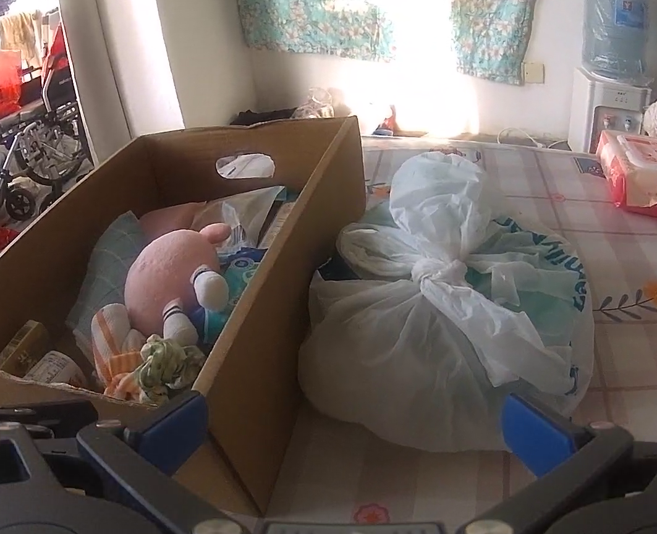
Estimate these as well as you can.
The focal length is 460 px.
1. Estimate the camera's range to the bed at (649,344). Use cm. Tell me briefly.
Roughly 31 cm.
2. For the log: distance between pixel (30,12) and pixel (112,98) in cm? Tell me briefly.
Somewhere around 137 cm.
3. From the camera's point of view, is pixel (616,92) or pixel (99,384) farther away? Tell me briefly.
Looks like pixel (616,92).
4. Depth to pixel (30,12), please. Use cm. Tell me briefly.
Close to 204 cm.
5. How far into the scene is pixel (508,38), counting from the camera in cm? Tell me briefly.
About 162 cm.
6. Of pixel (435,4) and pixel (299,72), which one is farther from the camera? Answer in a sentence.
Pixel (299,72) is deeper.
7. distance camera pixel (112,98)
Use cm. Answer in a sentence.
I'd estimate 160 cm.
